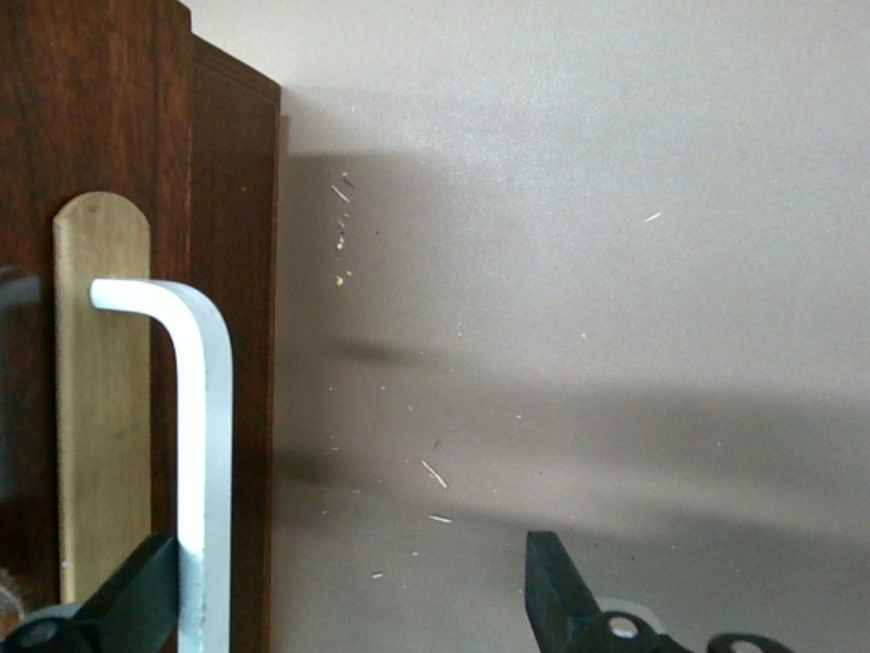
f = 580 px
Operator: If the robot shifts sideways to the camera's right, does it go away from or toward the brass plate at (x=104, y=414)?
Robot: Away from
Operator: If a crop mistakenly cut the white loop handle at (x=204, y=459) out of the photo, which half was kept, right or left?
Robot: Right
Operator: Which way should the camera pan to push the brass plate at (x=104, y=414) out of the frame as quickly as possible: right or left?
Robot: Right
